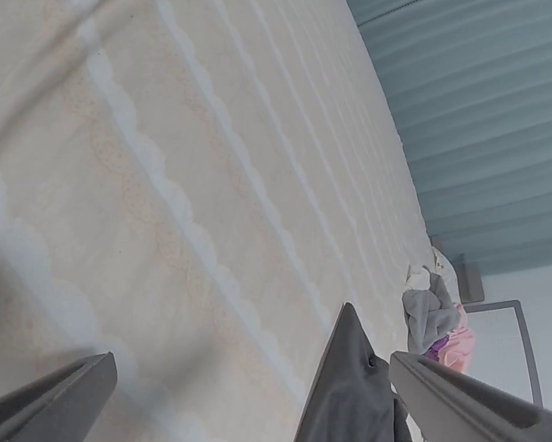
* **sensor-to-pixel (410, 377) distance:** 8 cm
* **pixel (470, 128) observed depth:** 139 cm
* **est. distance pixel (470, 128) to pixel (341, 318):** 156 cm
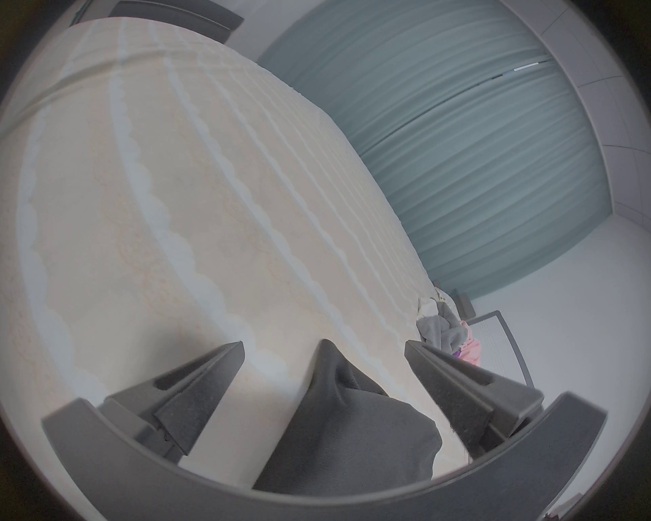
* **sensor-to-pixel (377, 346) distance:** 20 cm
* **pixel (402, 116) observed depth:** 105 cm
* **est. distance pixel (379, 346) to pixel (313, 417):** 14 cm
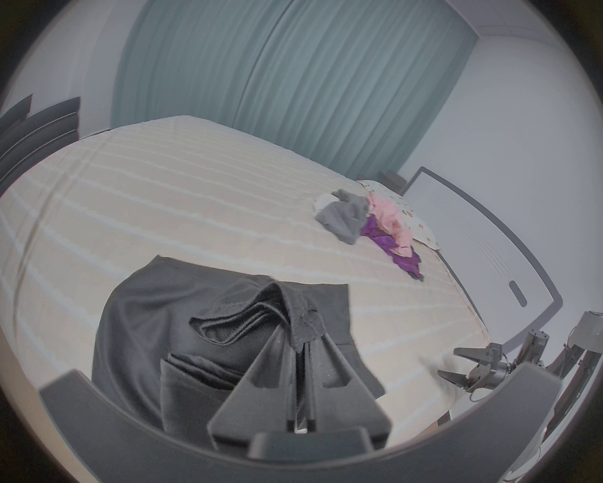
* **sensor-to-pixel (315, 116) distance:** 120 cm
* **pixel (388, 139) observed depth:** 132 cm
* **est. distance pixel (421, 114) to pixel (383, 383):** 201 cm
